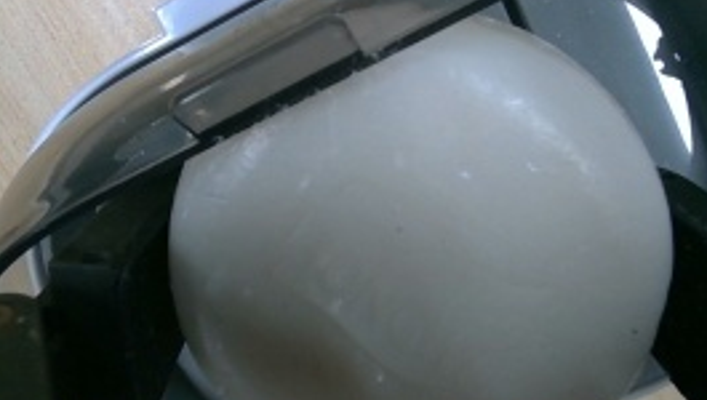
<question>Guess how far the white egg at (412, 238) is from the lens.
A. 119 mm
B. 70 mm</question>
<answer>B</answer>
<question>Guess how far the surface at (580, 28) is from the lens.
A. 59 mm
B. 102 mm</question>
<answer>B</answer>
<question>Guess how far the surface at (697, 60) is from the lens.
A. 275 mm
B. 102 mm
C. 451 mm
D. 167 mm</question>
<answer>B</answer>
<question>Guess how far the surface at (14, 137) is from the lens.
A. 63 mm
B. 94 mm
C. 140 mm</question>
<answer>C</answer>
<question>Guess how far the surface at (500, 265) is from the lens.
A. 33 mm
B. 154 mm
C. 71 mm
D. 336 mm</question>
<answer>C</answer>
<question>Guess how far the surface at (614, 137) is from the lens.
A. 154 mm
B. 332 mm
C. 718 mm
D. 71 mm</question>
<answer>D</answer>
